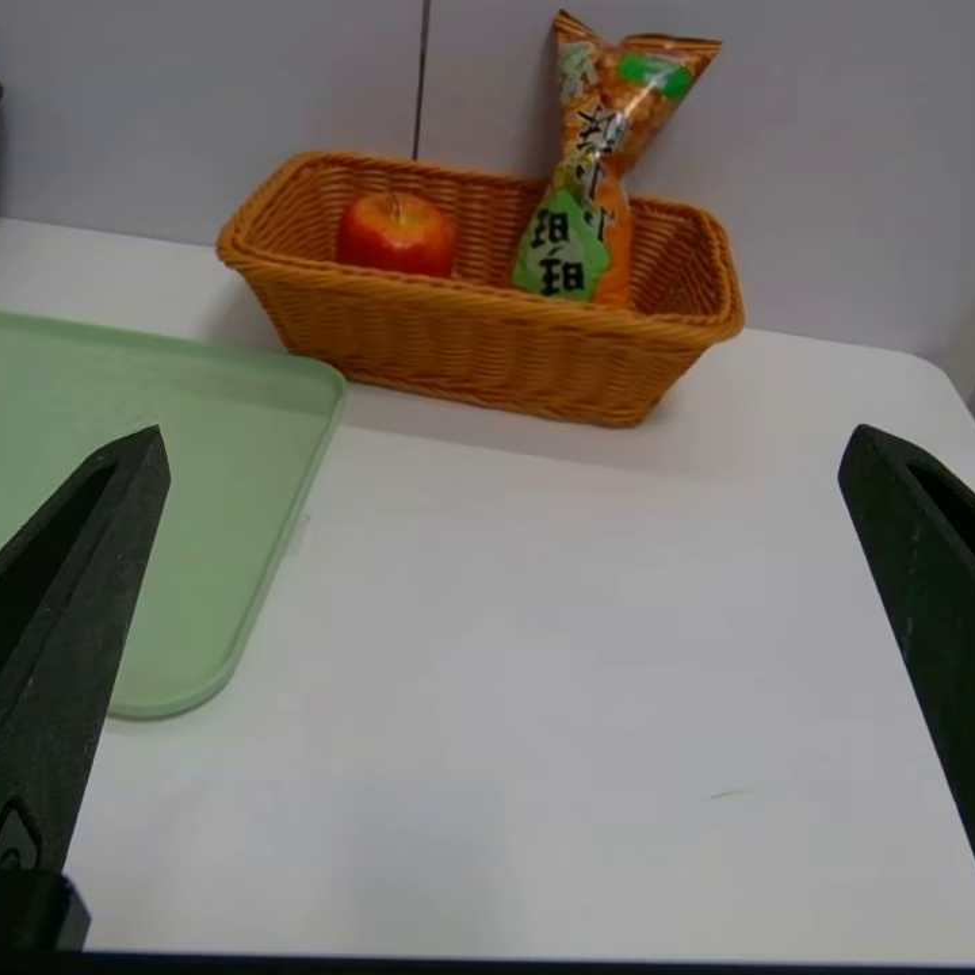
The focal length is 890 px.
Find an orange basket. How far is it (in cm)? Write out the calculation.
Position in the image: (463, 340)
Endpoints: (218, 241), (736, 332)
Span in the image = √((736 − 218)² + (332 − 241)²) = 526 px
Physical span ≈ 28.0 cm
Distance from the camera = focal length × physical span ÷ span in the image = 890 × 28.0 ÷ 526 = 47.4 cm
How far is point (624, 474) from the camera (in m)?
0.496
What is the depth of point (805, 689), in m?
0.382
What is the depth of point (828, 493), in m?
0.500
